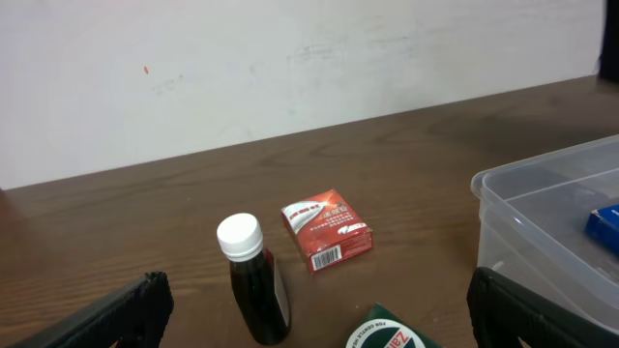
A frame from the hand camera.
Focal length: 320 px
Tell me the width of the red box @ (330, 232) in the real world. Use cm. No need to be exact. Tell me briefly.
7 cm, roughly.
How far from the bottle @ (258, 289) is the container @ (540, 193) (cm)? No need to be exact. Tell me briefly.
Roughly 26 cm.
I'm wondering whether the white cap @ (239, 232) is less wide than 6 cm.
Yes.
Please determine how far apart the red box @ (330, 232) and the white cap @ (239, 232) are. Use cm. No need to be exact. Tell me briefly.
About 12 cm, straight-line.
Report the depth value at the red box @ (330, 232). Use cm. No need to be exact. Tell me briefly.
Around 32 cm.
